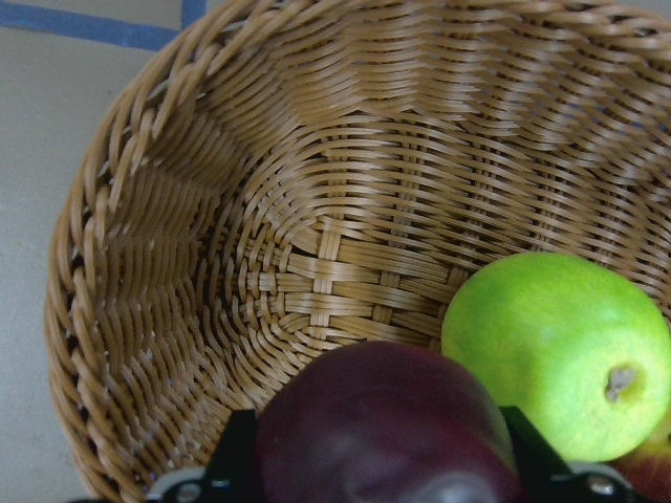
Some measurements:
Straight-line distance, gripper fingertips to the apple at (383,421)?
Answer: 4.1 centimetres.
